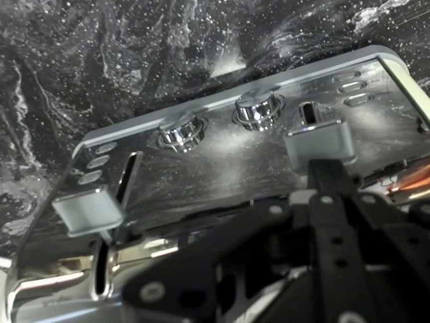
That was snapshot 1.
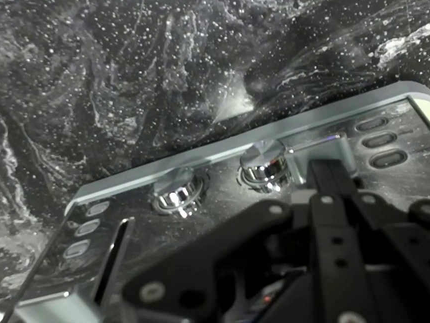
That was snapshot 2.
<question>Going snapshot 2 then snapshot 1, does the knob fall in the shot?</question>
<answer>No</answer>
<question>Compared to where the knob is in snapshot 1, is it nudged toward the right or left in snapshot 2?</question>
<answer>Left</answer>
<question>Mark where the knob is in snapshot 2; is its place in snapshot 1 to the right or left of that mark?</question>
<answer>Right</answer>
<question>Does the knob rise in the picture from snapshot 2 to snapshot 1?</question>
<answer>Yes</answer>
